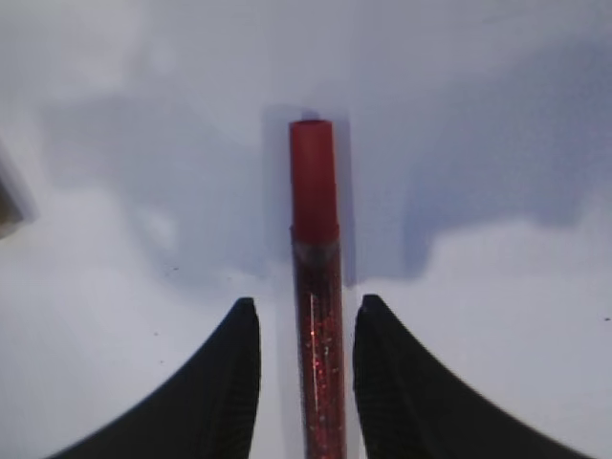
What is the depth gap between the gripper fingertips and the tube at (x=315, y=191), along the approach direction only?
approx. 18 millimetres
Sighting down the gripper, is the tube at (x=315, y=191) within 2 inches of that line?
yes
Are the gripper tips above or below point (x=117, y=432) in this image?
above
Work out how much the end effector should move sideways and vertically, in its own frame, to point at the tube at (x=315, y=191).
4 millimetres right, 26 millimetres up
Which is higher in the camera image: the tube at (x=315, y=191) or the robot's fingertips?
the tube at (x=315, y=191)
